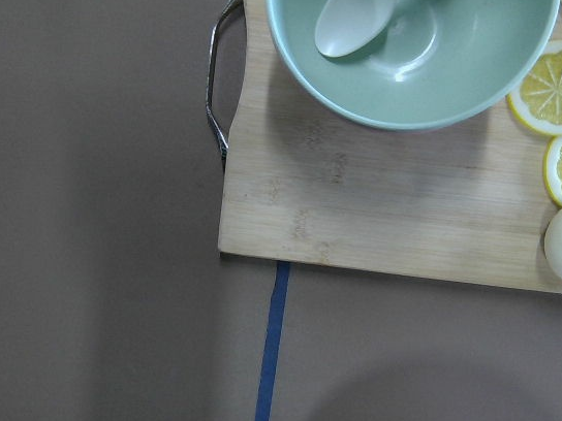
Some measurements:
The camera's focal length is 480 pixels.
Do you have the cutting board in sight? Reply YES or NO.
YES.

Point to the green bowl.
(412,43)

